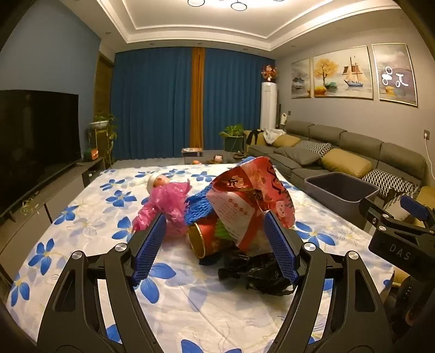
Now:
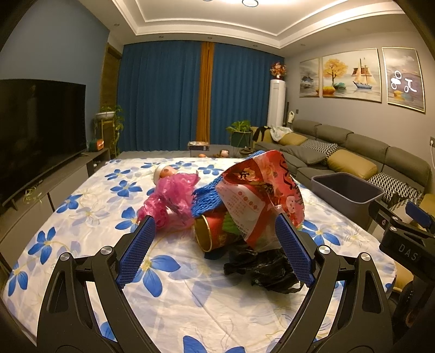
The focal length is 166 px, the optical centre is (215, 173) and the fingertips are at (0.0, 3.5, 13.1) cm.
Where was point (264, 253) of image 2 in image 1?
[257, 258]
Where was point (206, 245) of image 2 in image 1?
[200, 251]
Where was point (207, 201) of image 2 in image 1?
[199, 209]
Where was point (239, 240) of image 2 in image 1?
[232, 245]
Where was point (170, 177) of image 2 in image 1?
[162, 187]
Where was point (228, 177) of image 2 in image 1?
[217, 186]
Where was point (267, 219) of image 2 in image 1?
[258, 224]
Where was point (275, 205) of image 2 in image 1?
[264, 211]
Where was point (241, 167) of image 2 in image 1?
[229, 175]
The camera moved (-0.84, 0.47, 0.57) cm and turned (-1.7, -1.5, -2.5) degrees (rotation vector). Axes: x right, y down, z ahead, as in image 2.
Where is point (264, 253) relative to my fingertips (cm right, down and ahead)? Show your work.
In image 1: (257, 258)
Lens distortion: too large to triangulate
Depth ≈ 20.4 cm
Right of the camera ≈ 6.9 cm
Down from the camera ≈ 11.2 cm
Offset = (right, down, depth) - fingertips = (6.9, 11.2, 20.4) - (0.0, 3.5, 13.1) = (6.9, 7.7, 7.3) cm
Between the fingers? no
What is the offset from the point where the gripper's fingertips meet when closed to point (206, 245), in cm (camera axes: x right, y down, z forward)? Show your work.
In image 1: (200, 251)
Lens distortion: small
Without the rotation = (200, 251) rotated by (1.7, 1.5, 2.5) degrees = (201, 244)
Disparity in x = 201 - 206 = -5 px, too small to triangulate
Depth ≈ 24.9 cm
Right of the camera ≈ -1.4 cm
Down from the camera ≈ 11.6 cm
Offset = (right, down, depth) - fingertips = (-1.4, 11.6, 24.9) - (0.0, 3.5, 13.1) = (-1.4, 8.1, 11.8) cm
Between the fingers? no
